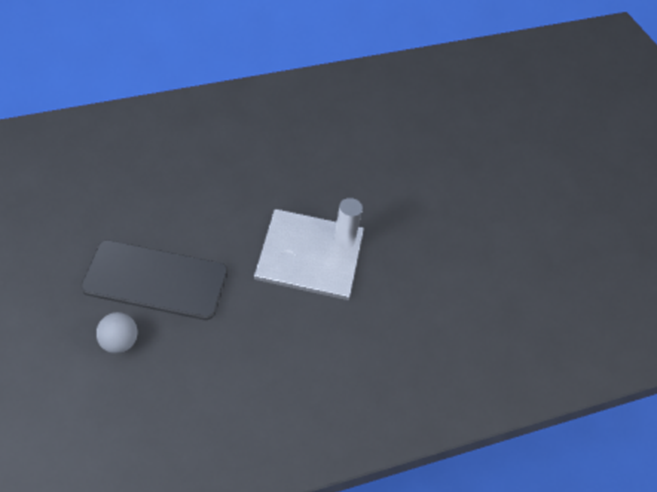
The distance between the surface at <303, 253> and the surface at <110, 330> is 24 centimeters.
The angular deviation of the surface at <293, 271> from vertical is 89 degrees.
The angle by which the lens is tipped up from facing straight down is 36 degrees.
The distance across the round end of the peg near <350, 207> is 3 centimeters.
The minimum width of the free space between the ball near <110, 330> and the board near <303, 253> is 15 centimeters.
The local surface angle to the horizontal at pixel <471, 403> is 0 degrees.
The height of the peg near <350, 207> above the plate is 6 centimeters.
